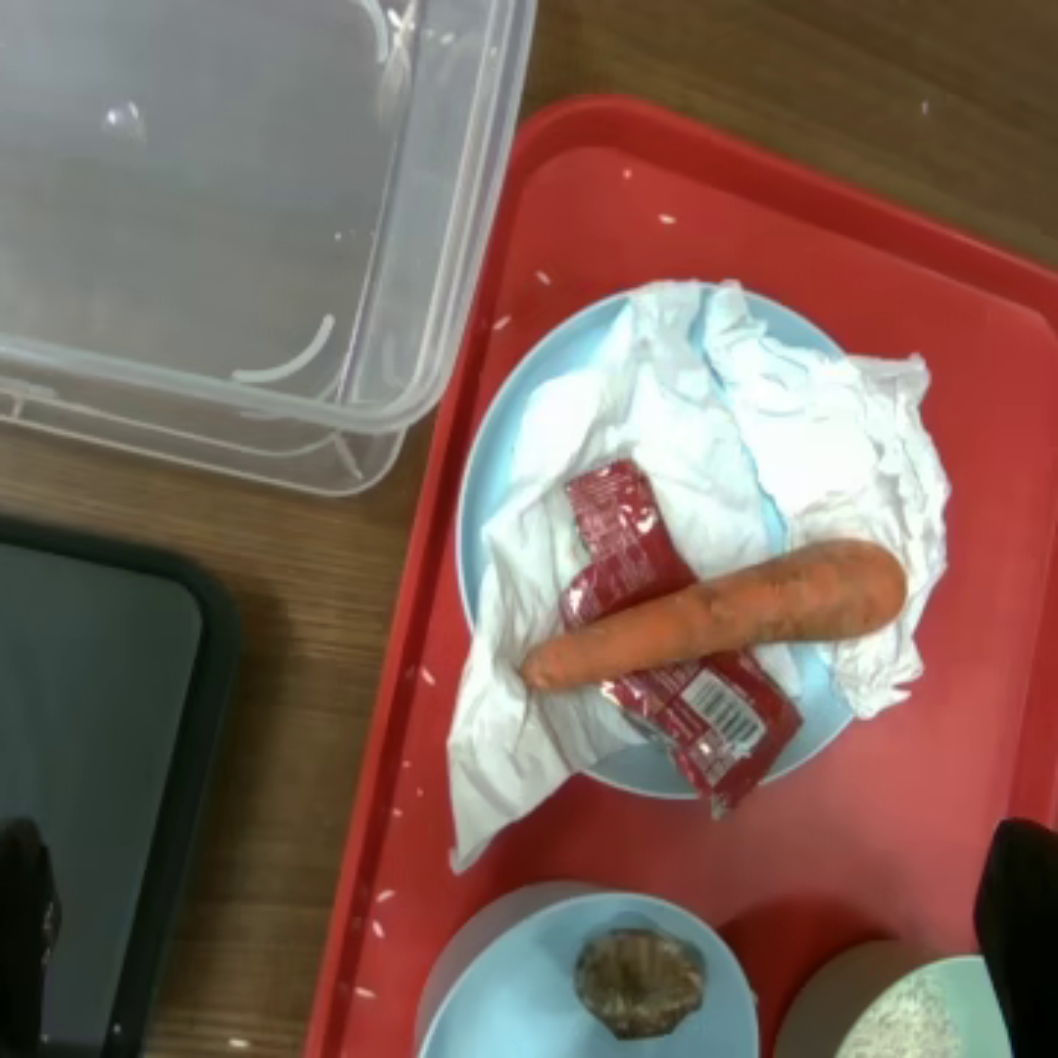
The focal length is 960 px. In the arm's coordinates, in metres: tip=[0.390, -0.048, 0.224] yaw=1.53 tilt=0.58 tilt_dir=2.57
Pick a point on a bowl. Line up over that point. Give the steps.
Bowl: pixel (501, 1009)
Going straight down, the gripper lands at: (298, 653)
Error right in the image ≈ 0.071 m
Error up in the image ≈ -0.125 m
Image right, in the arm's axes = (cos(yaw), sin(yaw)) = (cos(1.53), sin(1.53)) = (0.041, 0.999)
Image up, in the arm's axes = (-sin(yaw), cos(yaw)) = (-0.999, 0.041)
Move = error right × image right + error up × image up = 0.071 × (0.041, 0.999) + (-0.125) × (-0.999, 0.041) = (0.128, 0.066) m
Goal = tip + move = (0.390, -0.048) + (0.128, 0.066) = (0.518, 0.018) m
Distance to move = √(0.128² + 0.066²) = 0.144 m
Lined up before the move (within 0.02 m)? 0.144 ≥ 0.02, so no
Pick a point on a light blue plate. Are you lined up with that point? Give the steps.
Light blue plate: pixel (645, 774)
Going straight down, the gripper lands at: (298, 653)
Error right in the image ≈ 0.120 m
Error up in the image ≈ -0.043 m
Image right, in the arm's axes = (cos(yaw), sin(yaw)) = (cos(1.53), sin(1.53)) = (0.041, 0.999)
Image up, in the arm's axes = (-sin(yaw), cos(yaw)) = (-0.999, 0.041)
Move = error right × image right + error up × image up = 0.120 × (0.041, 0.999) + (-0.043) × (-0.999, 0.041) = (0.048, 0.118) m
Goal = tip + move = (0.390, -0.048) + (0.048, 0.118) = (0.438, 0.070) m
Distance to move = √(0.048² + 0.118²) = 0.127 m
Lined up (within 0.02 m)? 0.127 ≥ 0.02, so no
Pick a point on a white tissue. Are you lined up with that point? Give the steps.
White tissue: pixel (806, 415)
Going straight down, the gripper lands at: (298, 653)
Error right in the image ≈ 0.181 m
Error up in the image ≈ 0.087 m
Image right, in the arm's axes = (cos(yaw), sin(yaw)) = (cos(1.53), sin(1.53)) = (0.041, 0.999)
Image up, in the arm's axes = (-sin(yaw), cos(yaw)) = (-0.999, 0.041)
Move = error right × image right + error up × image up = 0.181 × (0.041, 0.999) + 0.087 × (-0.999, 0.041) = (-0.079, 0.184) m
Goal = tip + move = (0.390, -0.048) + (-0.079, 0.184) = (0.311, 0.136) m
Distance to move = √((-0.079)² + 0.184²) = 0.200 m
Lined up (within 0.02 m)? 0.200 ≥ 0.02, so no
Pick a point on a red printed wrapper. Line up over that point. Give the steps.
Red printed wrapper: pixel (715, 706)
Going straight down, the gripper lands at: (298, 653)
Error right in the image ≈ 0.146 m
Error up in the image ≈ -0.020 m
Image right, in the arm's axes = (cos(yaw), sin(yaw)) = (cos(1.53), sin(1.53)) = (0.041, 0.999)
Image up, in the arm's axes = (-sin(yaw), cos(yaw)) = (-0.999, 0.041)
Move = error right × image right + error up × image up = 0.146 × (0.041, 0.999) + (-0.020) × (-0.999, 0.041) = (0.026, 0.145) m
Goal = tip + move = (0.390, -0.048) + (0.026, 0.145) = (0.416, 0.097) m
Distance to move = √(0.026² + 0.145²) = 0.147 m
Lined up before the move (within 0.02 m)? 0.147 ≥ 0.02, so no
